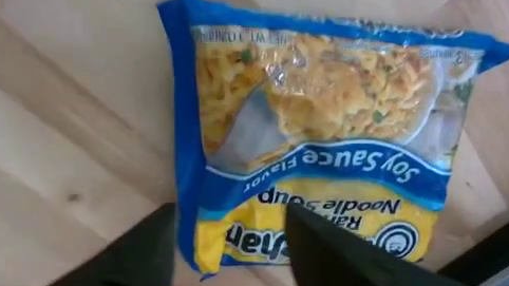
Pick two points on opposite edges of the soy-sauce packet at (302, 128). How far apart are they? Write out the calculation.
Physical size ≈ 12.4 cm
Edge pixels: (175, 138), (465, 116)
Size in the image = √((465 - 175)² + (138 - 116)²) = 291 px
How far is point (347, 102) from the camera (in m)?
0.129
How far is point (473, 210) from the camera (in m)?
0.204
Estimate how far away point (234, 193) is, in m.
0.137
